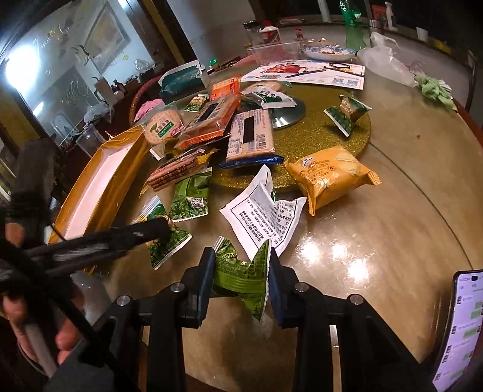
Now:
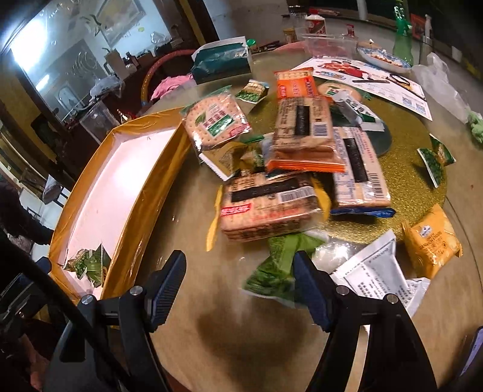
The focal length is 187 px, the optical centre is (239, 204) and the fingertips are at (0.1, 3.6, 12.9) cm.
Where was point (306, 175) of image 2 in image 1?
[205, 146]
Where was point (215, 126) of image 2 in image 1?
[162, 131]
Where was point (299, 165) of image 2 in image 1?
[197, 139]
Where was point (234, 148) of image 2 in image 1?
[167, 141]
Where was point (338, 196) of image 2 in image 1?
[227, 154]
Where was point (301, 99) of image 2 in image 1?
[218, 99]
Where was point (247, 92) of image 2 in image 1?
[192, 104]
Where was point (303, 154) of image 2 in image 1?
[200, 132]
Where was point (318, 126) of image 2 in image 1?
[214, 113]
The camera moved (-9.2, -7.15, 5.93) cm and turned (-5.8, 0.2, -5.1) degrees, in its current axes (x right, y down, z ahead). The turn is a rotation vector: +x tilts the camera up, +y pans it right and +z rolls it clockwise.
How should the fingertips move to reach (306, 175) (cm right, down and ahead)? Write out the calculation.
In image 1: (205, 146)
Lens distortion: small
With the camera's turn undone = (205, 146) rotated by (5.8, -0.2, 5.1) degrees = (209, 121)
Parallax in x = 209 - 306 = -97 px
Pixels from centre = 209 - 239 = -30 px
Depth = (focal length * move right - pixels from centre * move ahead) / parallax = (187 * (-9.2) - (-30) * 5.93) / (-97) = (-1720.4 - (-177.9)) / (-97) = -1542.5 / (-97) = 15.9 cm
Right of the camera ≈ 6.0 cm
Down from the camera ≈ -2.5 cm
From the fingertips = (right, down, depth) - fingertips = (6.0, -2.5, 15.9) - (0.1, 3.6, 12.9) = (5.9, -6.1, 3.0) cm
Would closing now pinch that exact spot? no
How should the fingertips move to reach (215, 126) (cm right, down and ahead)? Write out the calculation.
In image 1: (162, 131)
Lens distortion: too large to triangulate
Depth by eye ≈ 20.8 cm
Right of the camera ≈ -2.9 cm
Down from the camera ≈ -9.3 cm
From the fingertips = (right, down, depth) - fingertips = (-2.9, -9.3, 20.8) - (0.1, 3.6, 12.9) = (-3.0, -12.9, 7.9) cm
Would closing now pinch that exact spot? no
